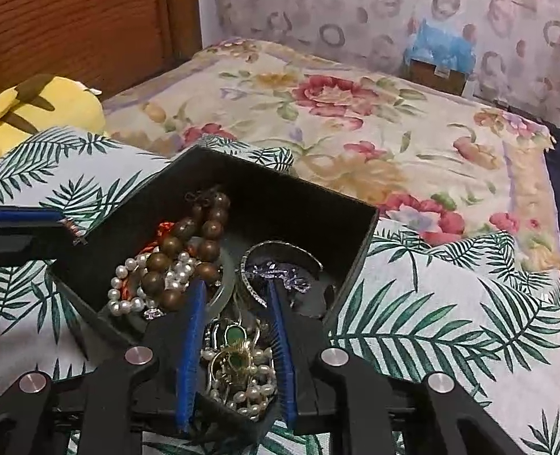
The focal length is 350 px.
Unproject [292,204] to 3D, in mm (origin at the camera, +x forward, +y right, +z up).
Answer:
(206, 8, 13)

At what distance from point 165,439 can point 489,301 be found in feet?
0.69

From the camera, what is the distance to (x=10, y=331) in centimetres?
17.5

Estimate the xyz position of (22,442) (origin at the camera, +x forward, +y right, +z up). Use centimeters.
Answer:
(4.4, -4.7, -4.4)

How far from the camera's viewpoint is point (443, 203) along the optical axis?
0.69 m

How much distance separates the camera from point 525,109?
150.2 centimetres

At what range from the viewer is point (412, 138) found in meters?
0.89

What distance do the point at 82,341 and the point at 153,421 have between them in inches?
5.85

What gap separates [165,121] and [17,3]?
53.3 cm

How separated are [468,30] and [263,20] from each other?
47.45 inches

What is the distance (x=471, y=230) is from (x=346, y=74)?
761mm

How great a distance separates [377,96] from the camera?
103.9 cm

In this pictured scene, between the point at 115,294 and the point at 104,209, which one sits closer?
the point at 115,294

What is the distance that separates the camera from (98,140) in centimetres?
32.5

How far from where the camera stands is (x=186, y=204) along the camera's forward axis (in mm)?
229

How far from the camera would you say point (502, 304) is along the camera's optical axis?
197 mm

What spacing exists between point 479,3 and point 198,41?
1.73 m

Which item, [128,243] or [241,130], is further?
[241,130]

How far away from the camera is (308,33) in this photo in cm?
181.8

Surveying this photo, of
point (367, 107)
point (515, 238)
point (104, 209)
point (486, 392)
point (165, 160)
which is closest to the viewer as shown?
point (486, 392)

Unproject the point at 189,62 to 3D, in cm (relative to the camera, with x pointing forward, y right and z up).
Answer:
(115.1, -32.0, 60.3)

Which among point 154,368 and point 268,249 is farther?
point 268,249

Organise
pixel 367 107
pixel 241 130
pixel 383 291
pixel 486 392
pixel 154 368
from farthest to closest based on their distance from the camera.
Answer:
1. pixel 367 107
2. pixel 241 130
3. pixel 383 291
4. pixel 486 392
5. pixel 154 368
